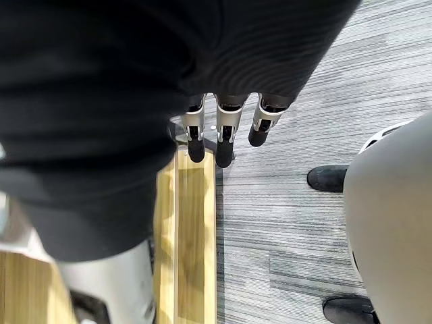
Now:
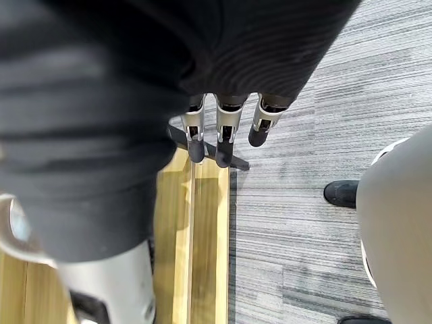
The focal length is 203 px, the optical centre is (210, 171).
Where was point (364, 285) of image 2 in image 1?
[347, 266]
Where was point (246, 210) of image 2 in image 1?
[232, 200]
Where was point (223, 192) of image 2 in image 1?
[209, 181]
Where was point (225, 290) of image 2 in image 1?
[214, 278]
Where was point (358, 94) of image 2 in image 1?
[337, 81]
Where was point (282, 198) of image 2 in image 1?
[267, 186]
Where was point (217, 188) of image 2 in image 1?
[202, 178]
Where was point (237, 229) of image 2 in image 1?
[225, 219]
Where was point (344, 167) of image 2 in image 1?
[326, 153]
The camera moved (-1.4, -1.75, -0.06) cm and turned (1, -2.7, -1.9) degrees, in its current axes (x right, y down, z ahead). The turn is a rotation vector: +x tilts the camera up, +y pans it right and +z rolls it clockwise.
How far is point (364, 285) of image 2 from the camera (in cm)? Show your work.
Same point in image 1: (347, 266)
Lens distortion: small
Without the rotation = (347, 266) rotated by (-1, 2.7, 1.9) degrees = (359, 279)
Parallax in y = 279 − 285 = -6 px, too small to triangulate
Estimated depth ≈ 44.8 cm
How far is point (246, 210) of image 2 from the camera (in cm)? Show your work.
Same point in image 1: (232, 200)
Lens distortion: small
Without the rotation = (232, 200) rotated by (-1, 2.7, 1.9) degrees = (241, 205)
Parallax in x = 241 − 246 = -5 px, too small to triangulate
Estimated depth ≈ 59.7 cm
